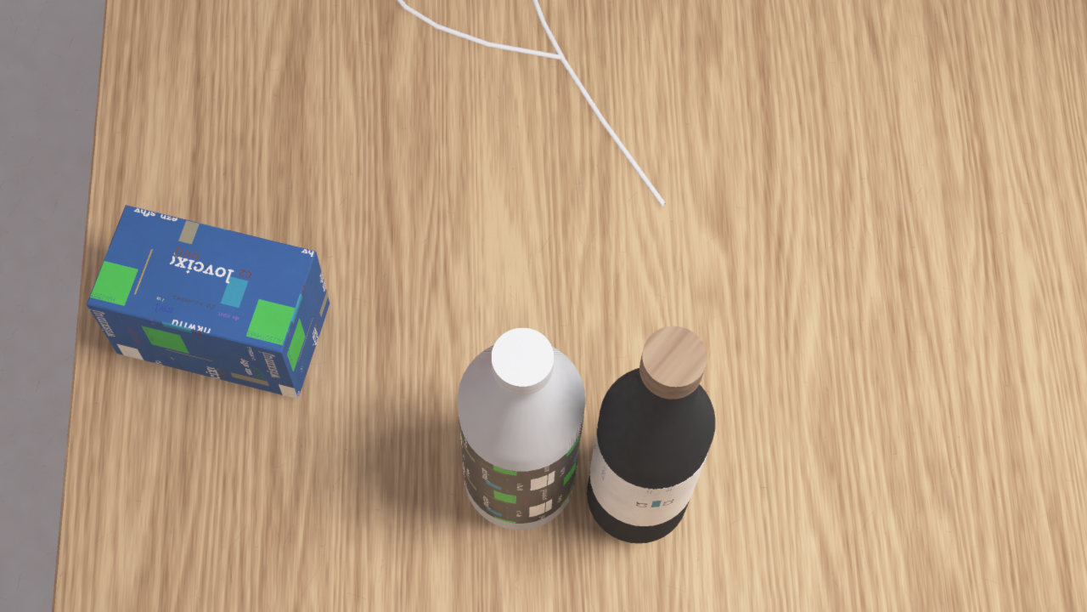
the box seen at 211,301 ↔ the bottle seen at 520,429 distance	0.217 m.
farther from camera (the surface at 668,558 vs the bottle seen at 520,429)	The surface at 668,558.
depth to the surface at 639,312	1.005 m.
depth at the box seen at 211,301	0.916 m.
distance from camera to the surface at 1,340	1.857 m.
